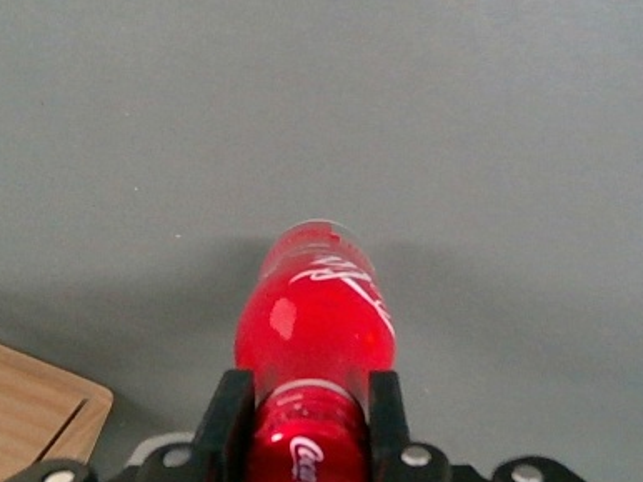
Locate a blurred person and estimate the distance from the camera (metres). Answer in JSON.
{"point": null, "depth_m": null}
Where in the image can you see the coke bottle? Answer in JSON.
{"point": [309, 361]}
What's the z-distance of the surface at (x=422, y=419) from the camera? I need it in metres. Answer in JSON.
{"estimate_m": 0.437}
Find the depth of the surface at (x=302, y=27). I need it in metres. Answer in JSON.
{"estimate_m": 0.374}
